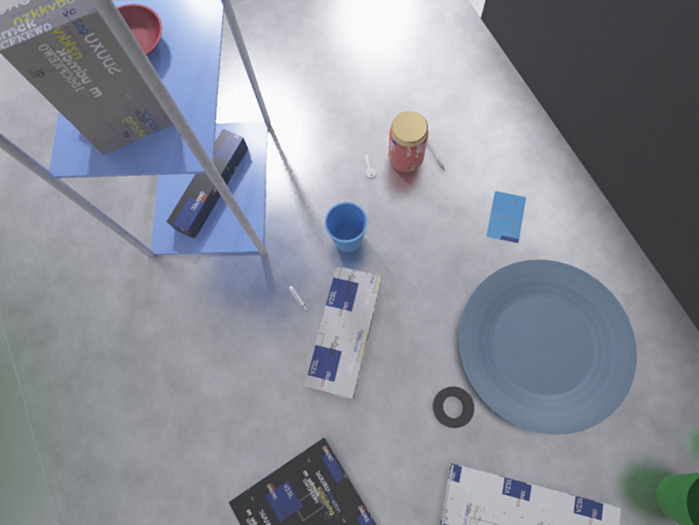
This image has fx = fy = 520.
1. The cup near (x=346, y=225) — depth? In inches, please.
Close to 34.8 inches.
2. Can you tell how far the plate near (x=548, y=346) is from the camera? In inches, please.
32.1 inches from the camera.
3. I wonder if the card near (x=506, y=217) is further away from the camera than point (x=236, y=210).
Yes.
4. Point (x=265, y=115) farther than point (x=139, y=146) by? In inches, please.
Estimated 12.3 inches.
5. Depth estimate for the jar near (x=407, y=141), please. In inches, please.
32.3 inches or so.
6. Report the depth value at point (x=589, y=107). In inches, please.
47.5 inches, roughly.
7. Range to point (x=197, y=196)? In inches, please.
Depth: 34.3 inches.
